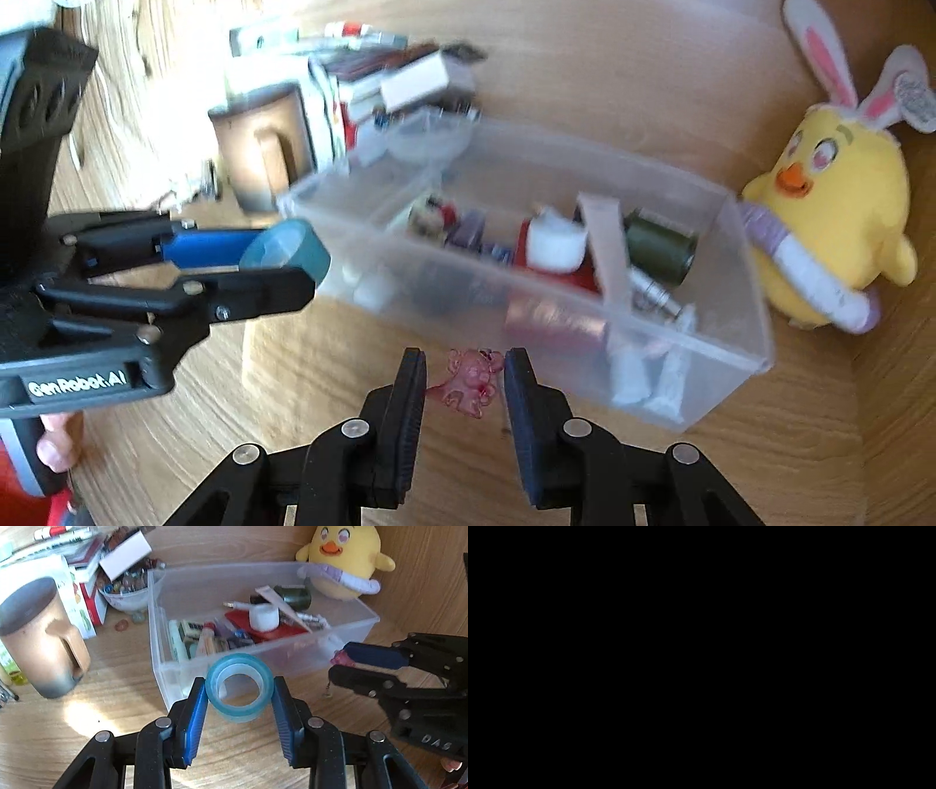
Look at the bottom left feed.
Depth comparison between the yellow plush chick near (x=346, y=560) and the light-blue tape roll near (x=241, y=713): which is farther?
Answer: the yellow plush chick
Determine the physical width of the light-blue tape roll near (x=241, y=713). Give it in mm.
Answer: 38mm
